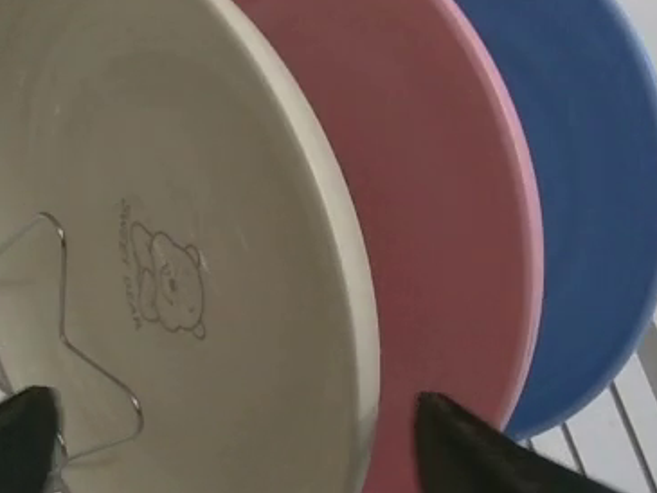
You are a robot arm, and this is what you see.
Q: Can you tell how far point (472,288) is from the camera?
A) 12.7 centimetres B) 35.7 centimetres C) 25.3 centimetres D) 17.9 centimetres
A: D
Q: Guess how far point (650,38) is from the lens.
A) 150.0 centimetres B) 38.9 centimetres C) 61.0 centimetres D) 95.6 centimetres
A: C
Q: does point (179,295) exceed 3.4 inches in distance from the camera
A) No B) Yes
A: B
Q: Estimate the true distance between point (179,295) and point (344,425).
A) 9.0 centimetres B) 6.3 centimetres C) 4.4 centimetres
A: B
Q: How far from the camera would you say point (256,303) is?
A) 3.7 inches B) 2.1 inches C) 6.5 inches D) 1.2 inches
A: C
